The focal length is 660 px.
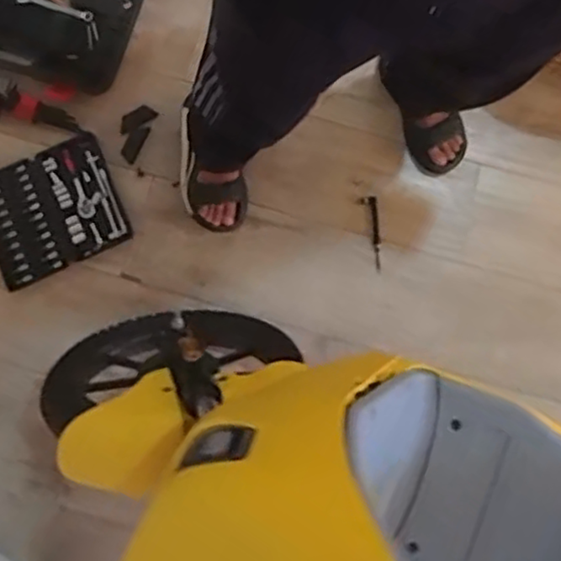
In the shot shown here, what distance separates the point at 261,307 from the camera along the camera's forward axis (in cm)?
128.7

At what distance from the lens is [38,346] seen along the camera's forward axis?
4.251ft

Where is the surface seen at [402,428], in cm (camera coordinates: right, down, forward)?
(16.9, 19.0, 96.6)

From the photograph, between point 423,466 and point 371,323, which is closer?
point 423,466

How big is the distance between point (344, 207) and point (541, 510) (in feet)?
1.92

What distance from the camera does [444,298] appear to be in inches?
50.52

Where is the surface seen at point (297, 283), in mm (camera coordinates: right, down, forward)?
(35, -5, 1280)

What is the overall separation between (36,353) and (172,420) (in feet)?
1.54

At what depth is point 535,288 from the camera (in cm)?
127.8

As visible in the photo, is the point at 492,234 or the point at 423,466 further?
the point at 492,234

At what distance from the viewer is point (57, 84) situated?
1.30 metres

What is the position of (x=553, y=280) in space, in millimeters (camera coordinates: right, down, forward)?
(528, -5, 1278)

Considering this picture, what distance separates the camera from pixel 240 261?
130.6 cm

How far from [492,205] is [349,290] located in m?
0.33

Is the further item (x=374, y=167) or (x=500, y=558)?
(x=374, y=167)

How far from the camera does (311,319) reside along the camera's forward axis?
1268mm

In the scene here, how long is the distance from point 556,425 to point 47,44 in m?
1.13

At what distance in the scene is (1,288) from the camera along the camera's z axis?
132.2cm

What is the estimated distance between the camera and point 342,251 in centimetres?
128.3

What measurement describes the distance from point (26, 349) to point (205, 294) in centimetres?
32.7

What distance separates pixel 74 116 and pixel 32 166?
12.4cm
